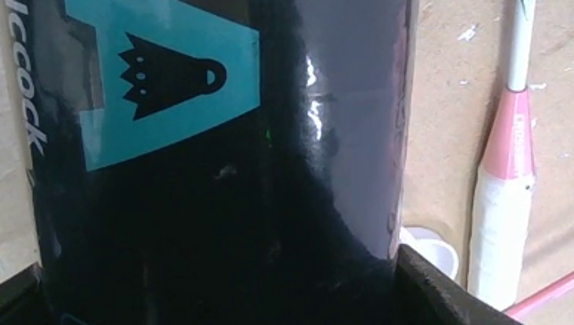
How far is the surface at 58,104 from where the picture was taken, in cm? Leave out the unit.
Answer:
9.0
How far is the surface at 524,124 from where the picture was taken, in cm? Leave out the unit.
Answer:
26.1
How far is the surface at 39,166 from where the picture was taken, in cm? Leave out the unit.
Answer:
9.7
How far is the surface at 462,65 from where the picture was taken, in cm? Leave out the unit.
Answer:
25.3
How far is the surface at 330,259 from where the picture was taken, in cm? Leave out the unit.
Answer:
10.0
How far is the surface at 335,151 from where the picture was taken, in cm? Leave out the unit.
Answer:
9.4
